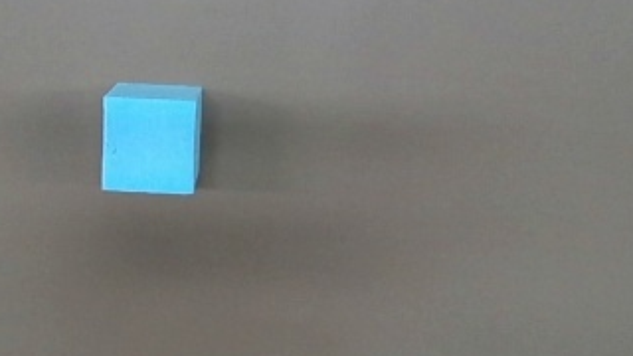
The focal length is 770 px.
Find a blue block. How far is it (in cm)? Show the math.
Location: (153, 123)
Edges: (104, 137), (199, 139)
Apparent size = sqrt((199 - 104)**2 + (139 - 137)**2) = 95 px
True size ~ 6.1 cm
Distance = focal length * true size / apparent size = 770 * 6.1 / 95 = 49.4 cm
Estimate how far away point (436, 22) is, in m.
0.521
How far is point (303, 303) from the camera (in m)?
0.570
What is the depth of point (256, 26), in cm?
52.6
